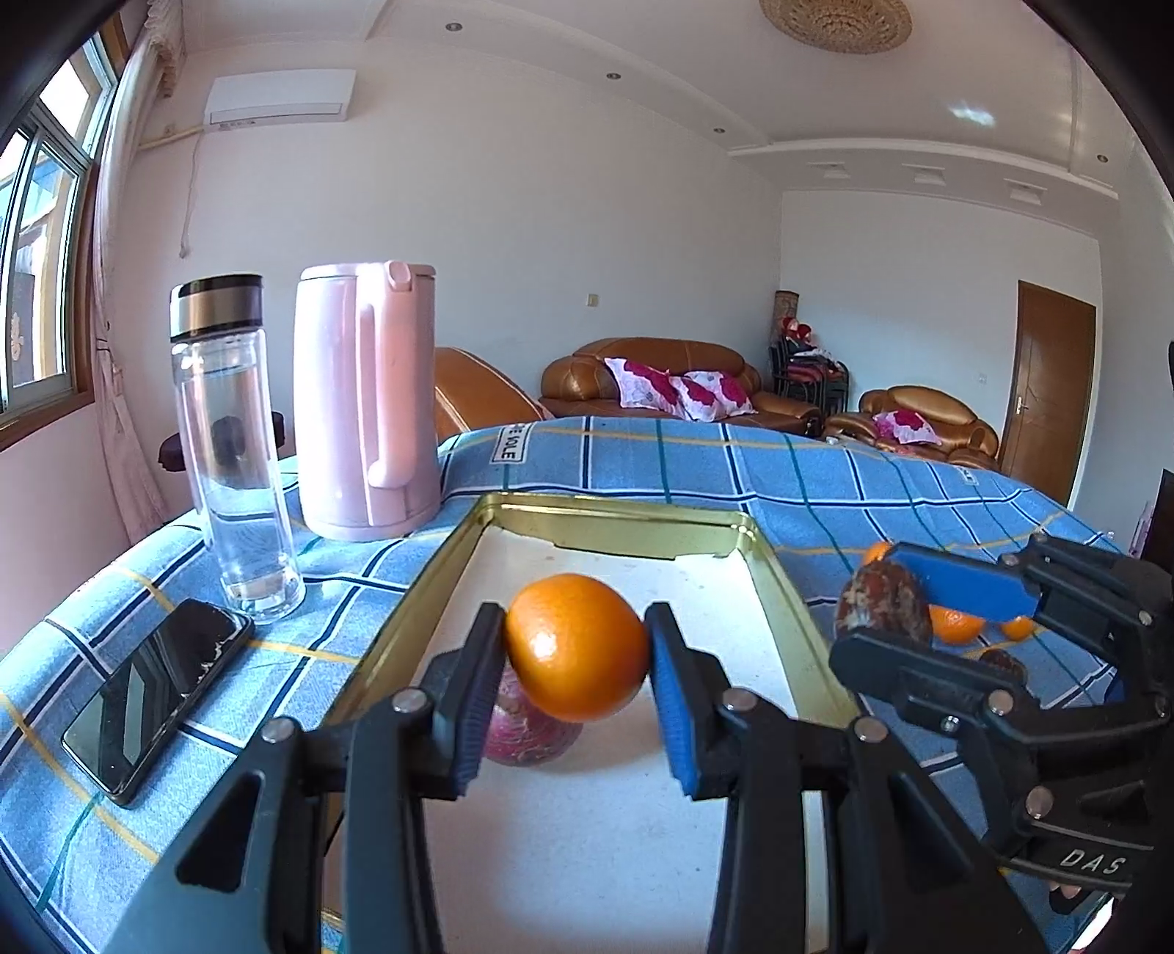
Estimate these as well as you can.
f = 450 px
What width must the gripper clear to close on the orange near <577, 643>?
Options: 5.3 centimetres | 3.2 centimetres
3.2 centimetres

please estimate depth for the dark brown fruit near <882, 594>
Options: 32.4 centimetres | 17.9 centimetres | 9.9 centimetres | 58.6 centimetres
9.9 centimetres

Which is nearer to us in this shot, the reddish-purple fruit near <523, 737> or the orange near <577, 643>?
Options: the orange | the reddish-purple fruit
the orange

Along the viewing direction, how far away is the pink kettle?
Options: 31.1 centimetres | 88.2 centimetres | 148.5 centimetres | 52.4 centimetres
31.1 centimetres

